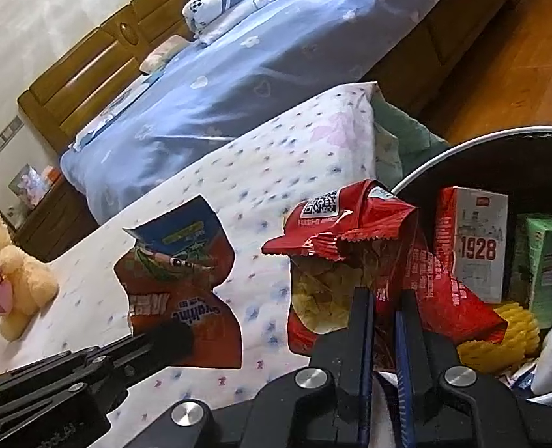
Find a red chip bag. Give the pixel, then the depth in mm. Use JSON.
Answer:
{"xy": [370, 270], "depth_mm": 130}

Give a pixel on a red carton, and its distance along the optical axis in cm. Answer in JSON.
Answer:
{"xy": [471, 244], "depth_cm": 25.8}

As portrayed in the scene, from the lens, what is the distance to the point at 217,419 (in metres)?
0.075

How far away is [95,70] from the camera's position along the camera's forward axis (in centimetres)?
236.2

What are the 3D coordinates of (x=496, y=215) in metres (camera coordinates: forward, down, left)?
(0.259, -0.004, -0.158)

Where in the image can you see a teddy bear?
(4, 270)

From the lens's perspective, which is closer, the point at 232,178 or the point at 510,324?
the point at 510,324

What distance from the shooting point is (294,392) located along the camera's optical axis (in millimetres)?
77

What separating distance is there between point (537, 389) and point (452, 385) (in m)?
0.189

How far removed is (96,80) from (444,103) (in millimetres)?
2221

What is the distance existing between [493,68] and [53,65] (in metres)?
2.529

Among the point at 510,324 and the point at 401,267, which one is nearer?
the point at 401,267

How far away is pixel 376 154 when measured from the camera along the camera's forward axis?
1.197 feet

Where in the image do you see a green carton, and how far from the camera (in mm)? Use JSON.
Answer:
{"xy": [549, 264], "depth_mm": 239}

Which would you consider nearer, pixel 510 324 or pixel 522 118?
pixel 510 324

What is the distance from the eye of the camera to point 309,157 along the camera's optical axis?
0.353 m

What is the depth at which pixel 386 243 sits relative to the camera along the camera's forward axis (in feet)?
0.414

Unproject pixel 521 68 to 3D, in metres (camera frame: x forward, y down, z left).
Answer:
(1.043, -0.504, -0.768)

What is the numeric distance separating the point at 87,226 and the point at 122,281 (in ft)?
7.765

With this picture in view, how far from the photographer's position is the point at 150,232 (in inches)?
8.05

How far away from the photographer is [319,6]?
0.873 meters
